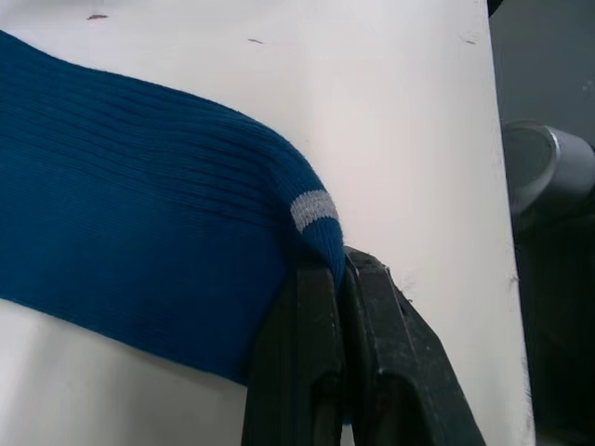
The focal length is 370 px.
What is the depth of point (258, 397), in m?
0.056
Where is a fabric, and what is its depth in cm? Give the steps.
Location: (160, 213)
Opposite edges: (110, 336), (190, 95)
Span in pixels = sqrt((190 - 110)**2 + (336 - 95)**2) = 254 px
Real span ~ 6.9 cm
Distance = focal length * real span / span in pixels = 370 * 6.9 / 254 = 10.1 cm
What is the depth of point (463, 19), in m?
0.164
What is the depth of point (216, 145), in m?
0.099
